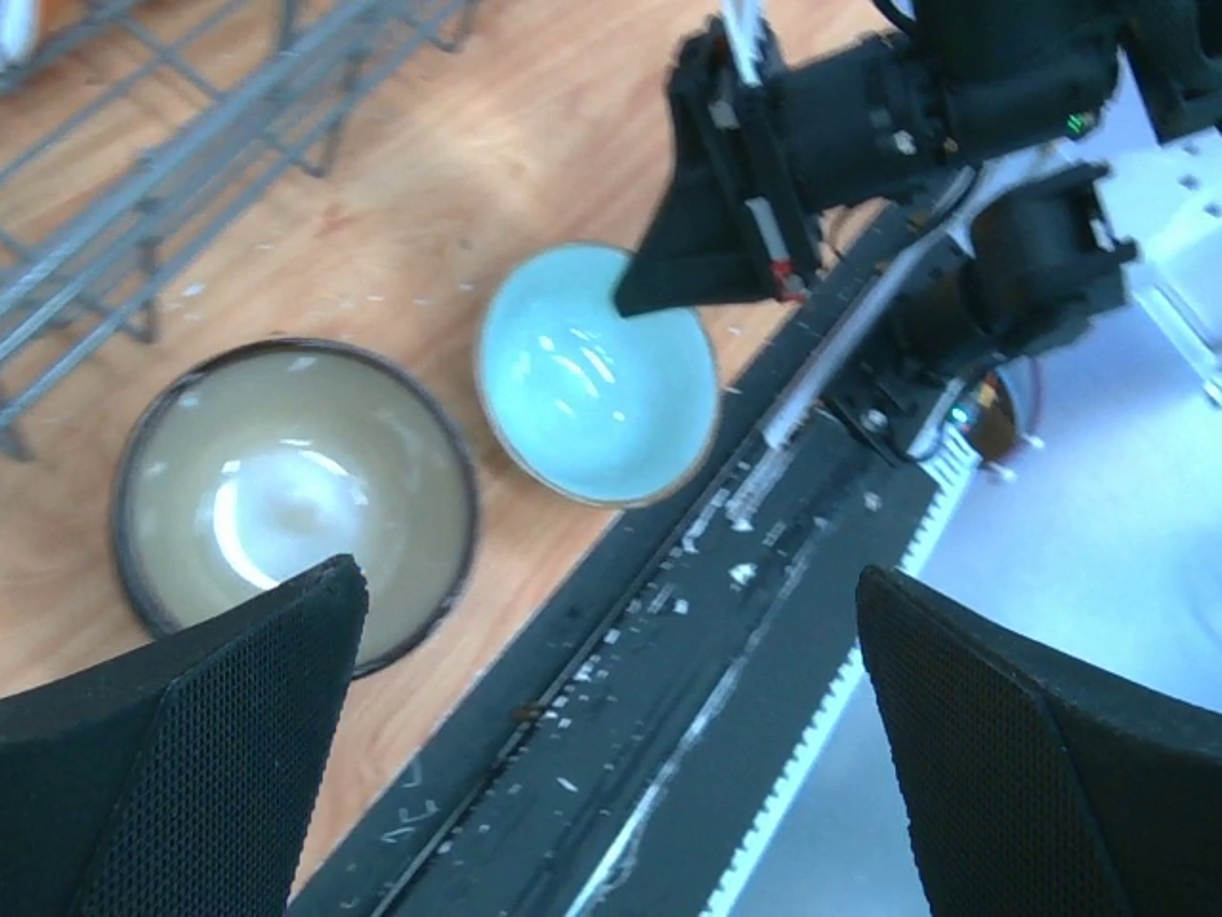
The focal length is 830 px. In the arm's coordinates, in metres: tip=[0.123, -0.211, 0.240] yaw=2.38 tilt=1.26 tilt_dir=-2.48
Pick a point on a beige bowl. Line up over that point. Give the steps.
Beige bowl: pixel (294, 467)
Spot straight below the gripper: (378, 682)
Error right in the image: about -0.049 m
Error up in the image: about 0.070 m
Image right, in the arm's axes = (cos(yaw), sin(yaw)) = (cos(2.38), sin(2.38)) = (-0.724, 0.690)
Image up, in the arm's axes = (-sin(yaw), cos(yaw)) = (-0.690, -0.724)
Move = error right * image right + error up * image up = -0.049 * (-0.724, 0.690) + 0.070 * (-0.690, -0.724) = (-0.013, -0.084) m
Goal = tip + move = (0.123, -0.211) + (-0.013, -0.084) = (0.110, -0.295) m
Length of the move = sqrt((-0.013)^2 + (-0.084)^2) = 0.085 m
Already lined up (within 0.02 m)? 0.085 >= 0.02, so no
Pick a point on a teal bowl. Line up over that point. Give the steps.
Teal bowl: pixel (598, 381)
Spot straight below the gripper: (378, 682)
Error right in the image: about 0.081 m
Error up in the image: about 0.142 m
Image right, in the arm's axes = (cos(yaw), sin(yaw)) = (cos(2.38), sin(2.38)) = (-0.724, 0.690)
Image up, in the arm's axes = (-sin(yaw), cos(yaw)) = (-0.690, -0.724)
Move = error right * image right + error up * image up = 0.081 * (-0.724, 0.690) + 0.142 * (-0.690, -0.724) = (-0.157, -0.047) m
Goal = tip + move = (0.123, -0.211) + (-0.157, -0.047) = (-0.034, -0.258) m
Length of the move = sqrt((-0.157)^2 + (-0.047)^2) = 0.164 m
Already lined up (within 0.02 m)? 0.164 >= 0.02, so no
